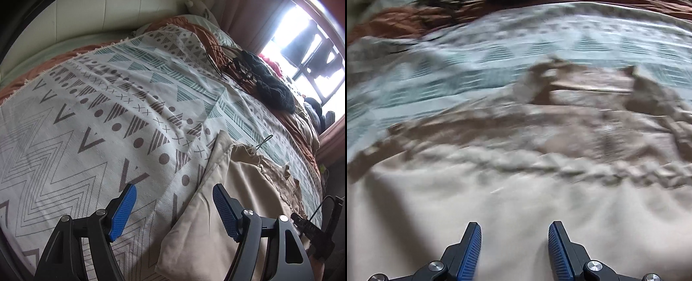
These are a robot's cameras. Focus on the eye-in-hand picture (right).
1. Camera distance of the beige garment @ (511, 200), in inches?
That's 6in.
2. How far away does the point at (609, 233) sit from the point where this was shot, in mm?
It's roughly 111mm from the lens.
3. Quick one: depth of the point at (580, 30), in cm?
34cm or so.
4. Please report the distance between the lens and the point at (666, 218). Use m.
Depth: 0.10m.
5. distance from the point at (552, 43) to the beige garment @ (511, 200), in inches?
It's about 11in.
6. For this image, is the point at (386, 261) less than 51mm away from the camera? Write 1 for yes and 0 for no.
0
